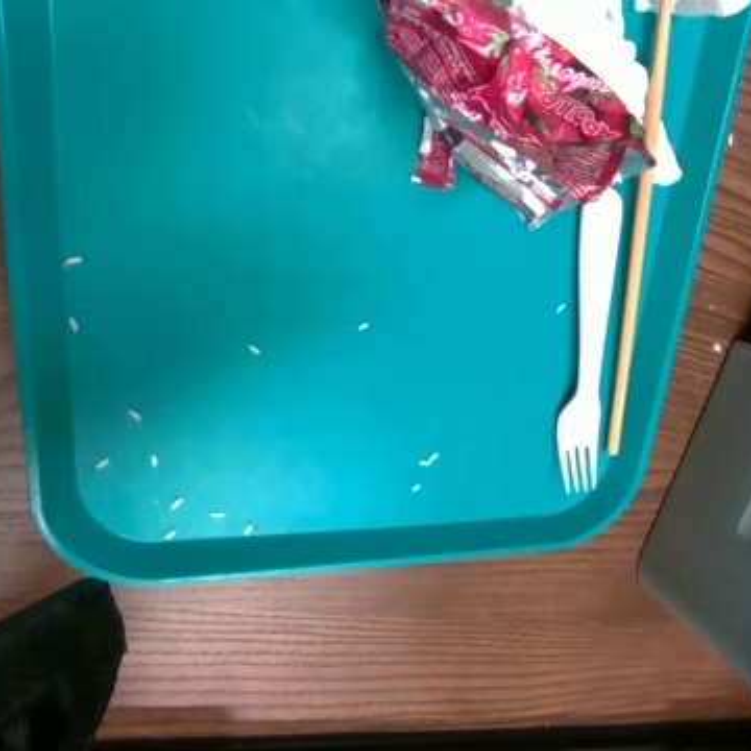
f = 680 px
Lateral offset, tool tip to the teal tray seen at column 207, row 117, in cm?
left 9.1 cm

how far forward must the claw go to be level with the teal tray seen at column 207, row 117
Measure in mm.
207 mm

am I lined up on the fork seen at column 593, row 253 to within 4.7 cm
no

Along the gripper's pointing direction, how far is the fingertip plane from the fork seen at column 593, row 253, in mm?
250 mm

